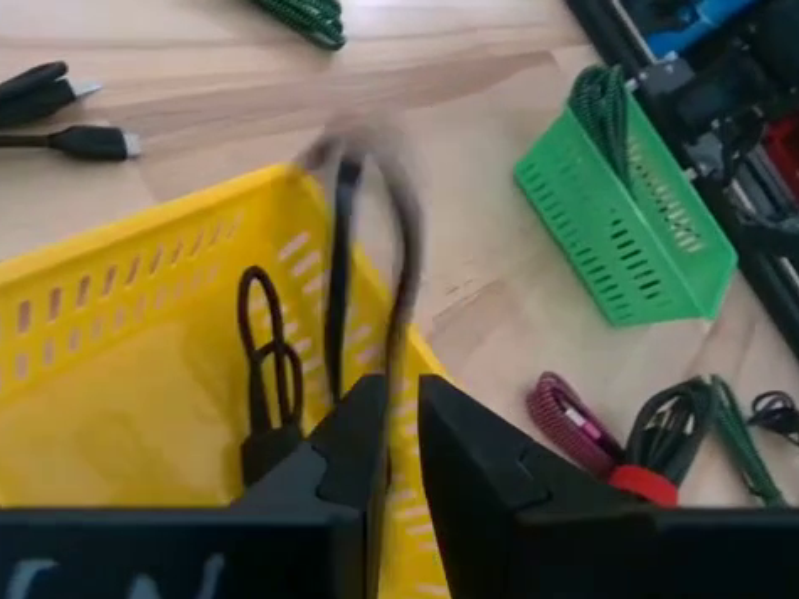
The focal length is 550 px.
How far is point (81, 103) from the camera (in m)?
0.196
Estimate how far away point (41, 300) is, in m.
0.118
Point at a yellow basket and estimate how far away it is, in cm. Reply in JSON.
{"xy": [58, 362], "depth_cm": 14.7}
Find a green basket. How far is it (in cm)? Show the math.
Location: (641, 238)
Opposite edges: (560, 117), (692, 317)
Size in the image = sqrt((692 - 560)^2 + (317 - 117)^2) = 240 px
True size: about 13.7 cm
Distance = focal length * true size / size in the image = 550 * 13.7 / 240 = 31.4 cm
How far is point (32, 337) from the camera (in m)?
0.128
